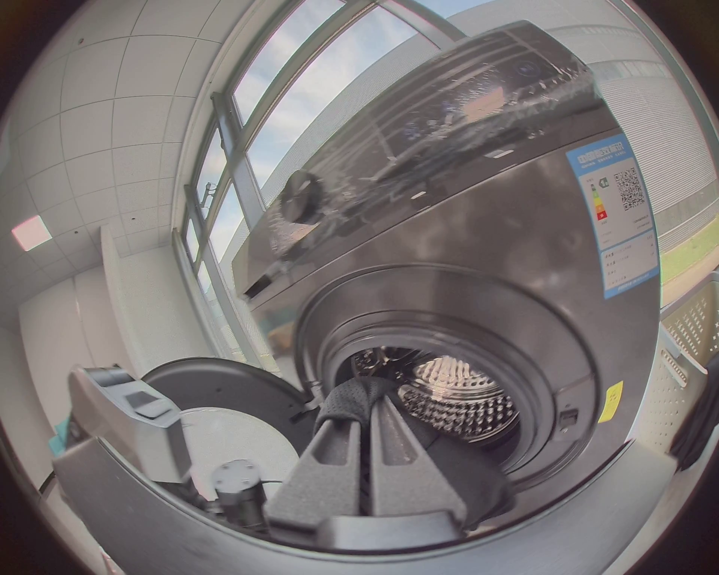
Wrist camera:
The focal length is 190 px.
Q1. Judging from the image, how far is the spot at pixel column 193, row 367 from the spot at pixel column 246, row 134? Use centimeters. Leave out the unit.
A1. 178.2

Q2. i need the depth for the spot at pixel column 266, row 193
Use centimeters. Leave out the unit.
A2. 132.8

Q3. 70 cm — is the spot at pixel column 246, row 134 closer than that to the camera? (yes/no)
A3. No.

